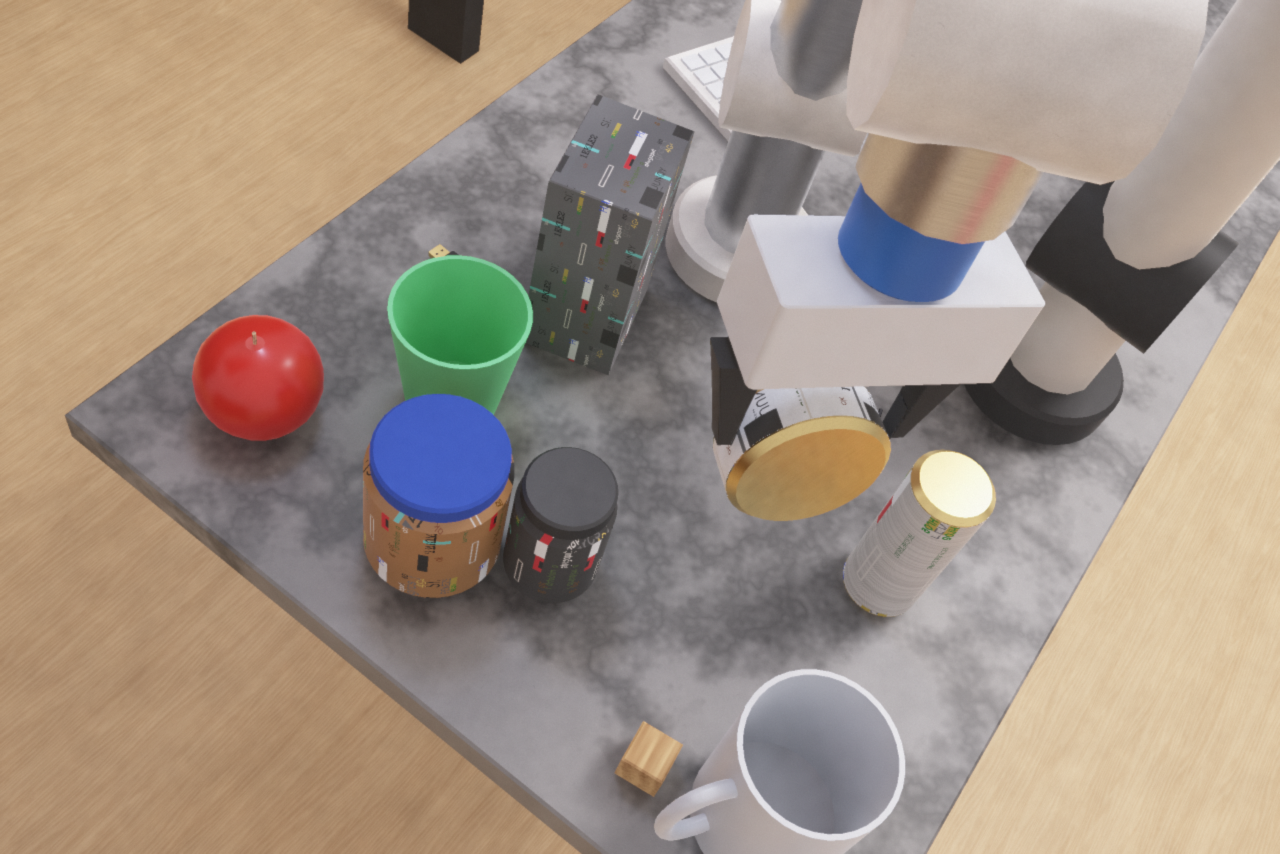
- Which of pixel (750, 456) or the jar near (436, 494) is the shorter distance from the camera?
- pixel (750, 456)
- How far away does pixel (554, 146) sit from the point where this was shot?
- roughly 1.008 metres
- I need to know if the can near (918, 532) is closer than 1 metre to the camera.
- yes
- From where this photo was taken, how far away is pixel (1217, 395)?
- roughly 2.004 metres
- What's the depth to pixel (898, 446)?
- roughly 0.905 metres
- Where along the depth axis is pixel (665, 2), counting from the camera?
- roughly 1.138 metres
